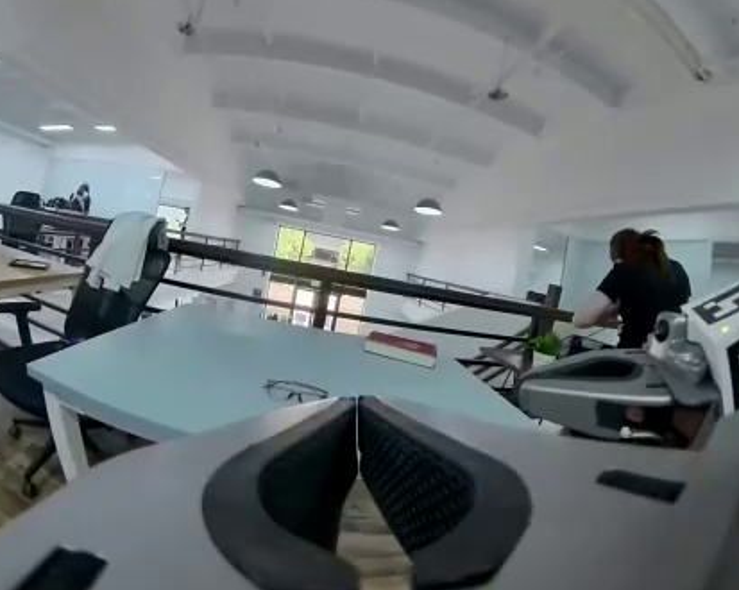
<question>Distance of the point at (183, 245) from the lens? Roughly is fine.</question>
<answer>1.2 metres.</answer>
<question>what's the real distance the point at (399, 113) to the point at (278, 104)
Roughly is fine.</question>
<answer>2.3 metres.</answer>
<question>depth of the point at (181, 245)
Roughly is fine.</question>
<answer>1.2 metres.</answer>
